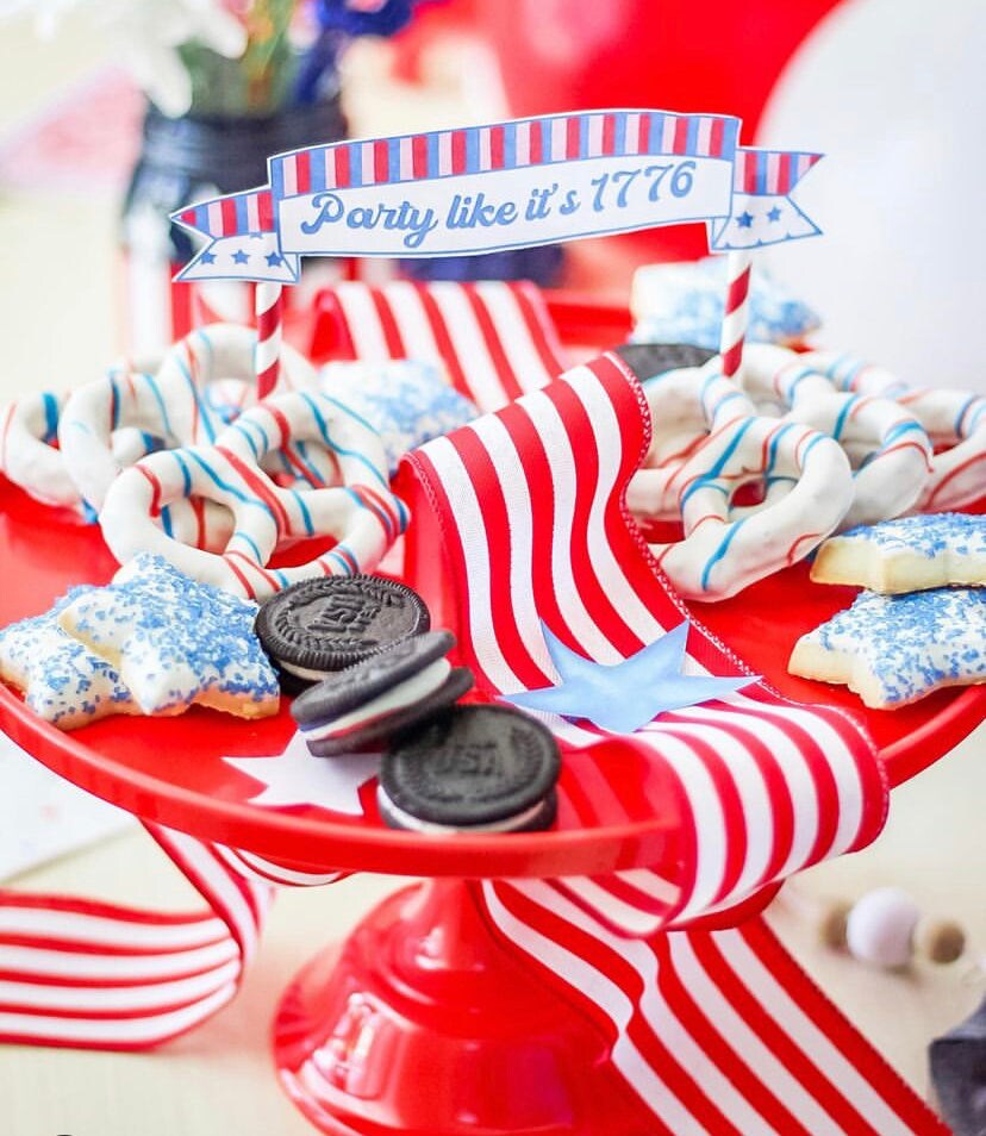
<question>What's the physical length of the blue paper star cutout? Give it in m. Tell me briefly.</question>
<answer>About 0.067 m.</answer>
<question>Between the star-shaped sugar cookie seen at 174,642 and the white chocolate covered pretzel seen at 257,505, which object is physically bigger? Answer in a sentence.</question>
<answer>The white chocolate covered pretzel is larger.</answer>
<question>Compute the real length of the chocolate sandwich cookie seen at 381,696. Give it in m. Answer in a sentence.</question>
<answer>I'd guess 0.042 m.</answer>
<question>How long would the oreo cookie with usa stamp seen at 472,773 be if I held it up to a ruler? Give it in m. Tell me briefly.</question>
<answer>Around 0.044 m, longest side.</answer>
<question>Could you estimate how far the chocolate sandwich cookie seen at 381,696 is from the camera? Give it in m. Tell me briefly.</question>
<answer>Somewhere near 0.579 m.</answer>
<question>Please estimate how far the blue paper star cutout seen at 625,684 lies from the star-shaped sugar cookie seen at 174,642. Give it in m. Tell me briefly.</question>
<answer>Approximately 0.118 m.</answer>
